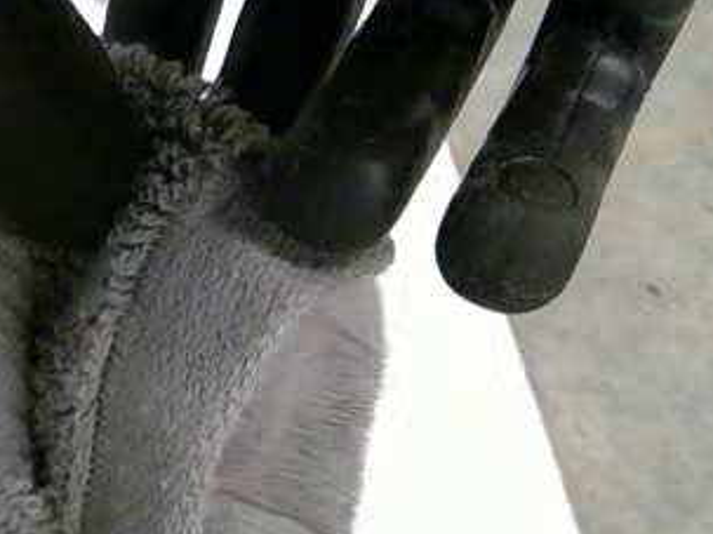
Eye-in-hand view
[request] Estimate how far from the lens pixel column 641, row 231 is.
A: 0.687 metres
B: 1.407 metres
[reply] A
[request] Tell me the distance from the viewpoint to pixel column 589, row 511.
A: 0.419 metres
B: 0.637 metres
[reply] B
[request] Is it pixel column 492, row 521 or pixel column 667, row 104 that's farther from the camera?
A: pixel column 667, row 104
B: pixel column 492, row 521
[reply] A
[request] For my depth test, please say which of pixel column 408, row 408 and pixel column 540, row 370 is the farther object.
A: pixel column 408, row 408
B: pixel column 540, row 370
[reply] B
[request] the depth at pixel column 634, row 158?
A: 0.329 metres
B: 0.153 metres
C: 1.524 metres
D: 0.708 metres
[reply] D
